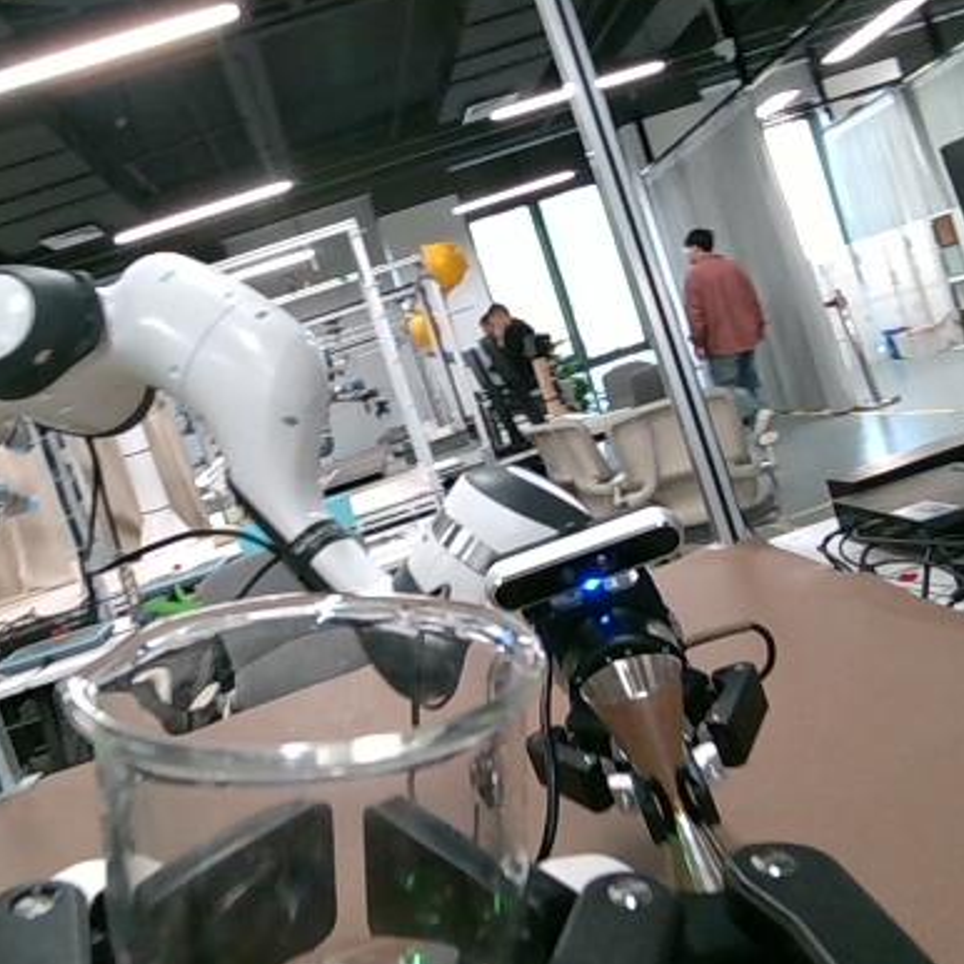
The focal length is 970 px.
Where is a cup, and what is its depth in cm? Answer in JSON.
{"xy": [318, 780], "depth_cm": 8.9}
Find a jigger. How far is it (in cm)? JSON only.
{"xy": [633, 693], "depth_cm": 50.6}
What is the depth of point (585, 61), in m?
1.432
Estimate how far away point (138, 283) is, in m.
0.723
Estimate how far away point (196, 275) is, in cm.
72.8
